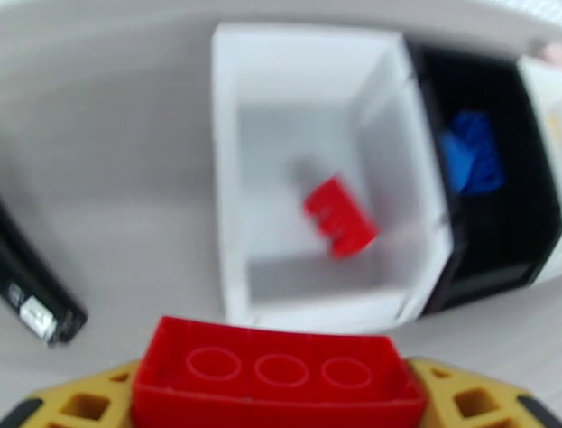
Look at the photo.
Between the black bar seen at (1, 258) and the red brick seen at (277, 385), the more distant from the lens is the black bar.
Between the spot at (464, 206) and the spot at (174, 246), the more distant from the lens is the spot at (464, 206).
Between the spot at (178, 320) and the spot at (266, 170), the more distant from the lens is the spot at (266, 170).
